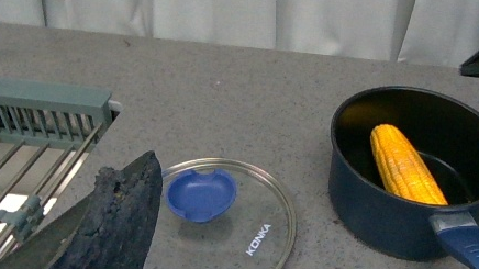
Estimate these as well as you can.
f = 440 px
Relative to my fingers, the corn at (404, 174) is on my right.
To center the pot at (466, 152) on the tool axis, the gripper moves 6.7 in right and 9.0 in down.
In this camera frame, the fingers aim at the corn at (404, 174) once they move down.
